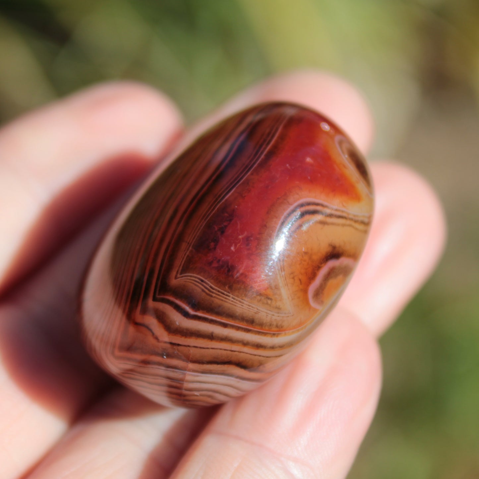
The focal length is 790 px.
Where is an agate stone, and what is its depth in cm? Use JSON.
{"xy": [228, 256], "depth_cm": 8.8}
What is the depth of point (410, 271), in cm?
11.8
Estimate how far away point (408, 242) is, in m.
0.119
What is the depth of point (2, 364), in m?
0.102
